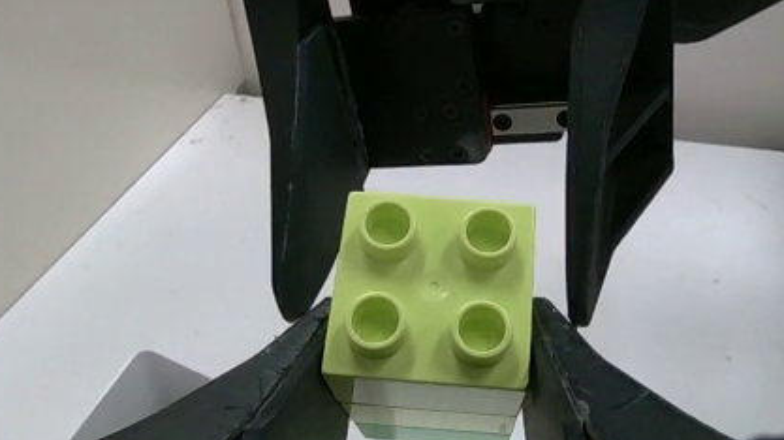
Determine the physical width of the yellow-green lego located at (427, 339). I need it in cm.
It's about 3.0 centimetres across.
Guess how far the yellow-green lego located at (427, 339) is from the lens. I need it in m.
Maybe 0.112 metres.
